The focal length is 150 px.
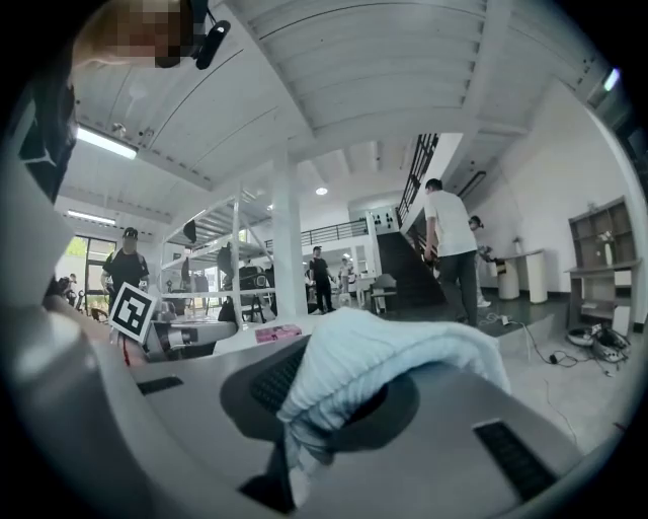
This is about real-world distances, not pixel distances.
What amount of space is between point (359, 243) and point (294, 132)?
5249 mm

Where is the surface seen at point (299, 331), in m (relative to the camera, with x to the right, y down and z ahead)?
(-0.156, 0.401, 0.795)

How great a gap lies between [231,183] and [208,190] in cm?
55.3

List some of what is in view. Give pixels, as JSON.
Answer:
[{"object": "clothing", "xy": [377, 370]}]

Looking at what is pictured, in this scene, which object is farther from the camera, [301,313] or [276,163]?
[276,163]

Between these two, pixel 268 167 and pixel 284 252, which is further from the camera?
pixel 268 167

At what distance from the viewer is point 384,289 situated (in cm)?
295.3

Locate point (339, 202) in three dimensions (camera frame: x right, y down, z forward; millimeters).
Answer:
(626, -2878, 7321)

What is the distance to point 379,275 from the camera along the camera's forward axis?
304.2 centimetres

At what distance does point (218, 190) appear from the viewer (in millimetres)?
2050

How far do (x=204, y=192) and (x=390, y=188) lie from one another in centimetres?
723.3

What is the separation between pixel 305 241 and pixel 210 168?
18.641 ft

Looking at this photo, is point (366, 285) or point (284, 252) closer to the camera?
point (284, 252)

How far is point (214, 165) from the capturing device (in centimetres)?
179.1

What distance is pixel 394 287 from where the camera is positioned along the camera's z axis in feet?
8.77

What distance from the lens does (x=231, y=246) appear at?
3.610 feet

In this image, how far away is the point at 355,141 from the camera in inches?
61.49

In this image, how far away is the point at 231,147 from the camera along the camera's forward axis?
1.58m
